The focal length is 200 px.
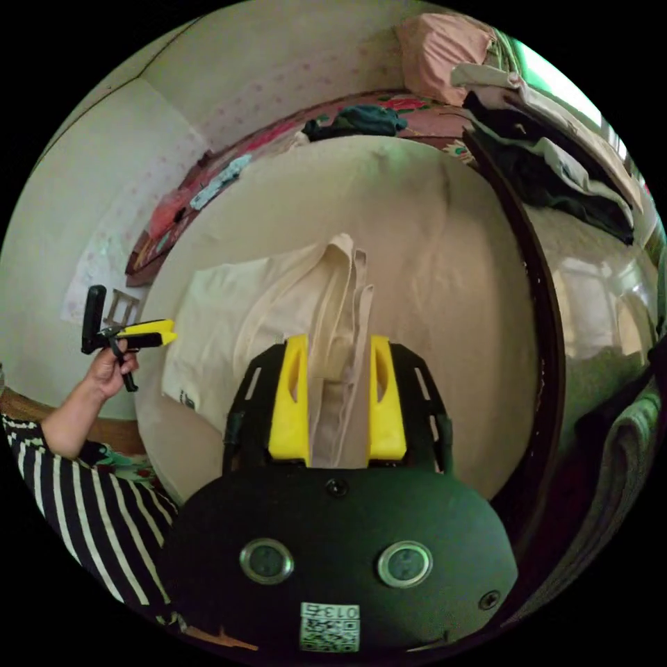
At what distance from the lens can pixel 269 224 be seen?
0.319 metres

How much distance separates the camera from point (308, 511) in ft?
0.128

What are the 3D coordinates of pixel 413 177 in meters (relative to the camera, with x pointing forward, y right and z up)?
(0.238, 0.128, 0.264)

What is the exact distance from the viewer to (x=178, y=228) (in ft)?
2.511

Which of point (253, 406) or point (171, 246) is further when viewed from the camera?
point (171, 246)

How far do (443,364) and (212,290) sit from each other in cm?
37.9

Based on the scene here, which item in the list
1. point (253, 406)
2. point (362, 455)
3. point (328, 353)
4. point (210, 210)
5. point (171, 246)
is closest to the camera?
point (253, 406)

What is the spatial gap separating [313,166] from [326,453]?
0.539 meters

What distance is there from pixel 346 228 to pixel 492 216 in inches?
8.20

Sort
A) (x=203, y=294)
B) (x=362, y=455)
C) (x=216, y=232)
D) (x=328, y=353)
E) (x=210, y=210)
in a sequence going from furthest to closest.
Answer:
(x=210, y=210) → (x=216, y=232) → (x=203, y=294) → (x=328, y=353) → (x=362, y=455)

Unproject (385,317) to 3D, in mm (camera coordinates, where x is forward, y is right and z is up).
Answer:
(198, 53, 24)

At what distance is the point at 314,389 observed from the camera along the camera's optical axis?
7.85 inches

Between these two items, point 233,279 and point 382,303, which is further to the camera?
point 233,279

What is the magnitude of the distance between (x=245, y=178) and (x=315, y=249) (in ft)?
1.750

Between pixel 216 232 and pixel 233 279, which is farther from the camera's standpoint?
pixel 216 232

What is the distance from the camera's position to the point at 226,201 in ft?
1.496

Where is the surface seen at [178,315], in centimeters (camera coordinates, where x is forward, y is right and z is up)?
(33.9, -33.5, 5.2)

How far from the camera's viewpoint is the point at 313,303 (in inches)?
9.02

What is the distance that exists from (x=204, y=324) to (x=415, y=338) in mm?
323

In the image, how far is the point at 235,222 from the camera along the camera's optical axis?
37.6cm

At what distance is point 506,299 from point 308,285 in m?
0.230

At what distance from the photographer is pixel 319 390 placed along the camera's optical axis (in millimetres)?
198

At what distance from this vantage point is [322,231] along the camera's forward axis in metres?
0.264
